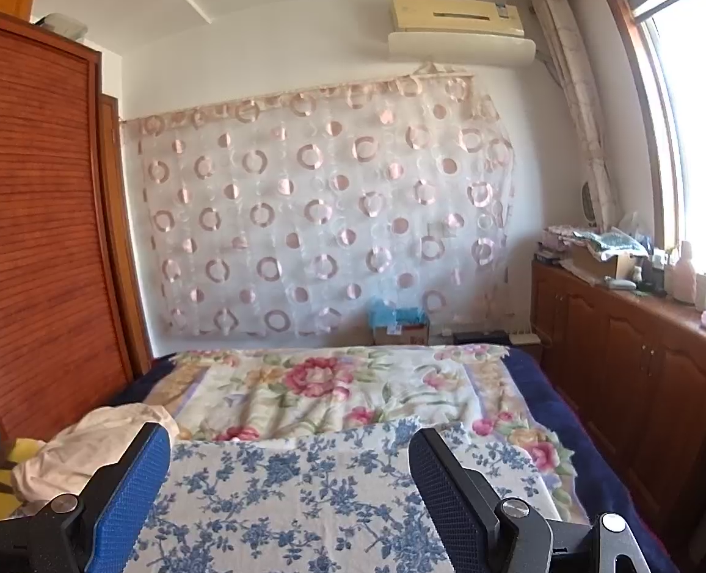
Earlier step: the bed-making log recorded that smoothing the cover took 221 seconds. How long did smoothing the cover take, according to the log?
221 seconds
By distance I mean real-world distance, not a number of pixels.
Give an estimate of the distance between the point at column 482, row 382 and the point at column 319, row 544. Reply in plain English.
~0.997 m
Are the camera and the point at column 319, row 544 separated by more than 0.2 m? Return a boolean.
True
Which object, the blue floral cover at column 287, row 565 or the point at column 248, row 20, has more distance to the camera? Reply in plain English.
The more distant is the point at column 248, row 20.
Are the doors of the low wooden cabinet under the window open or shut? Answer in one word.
Shut
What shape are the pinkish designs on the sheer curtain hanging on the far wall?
Circles and rings
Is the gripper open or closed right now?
The gripper is open, with its two fingers spread well apart.
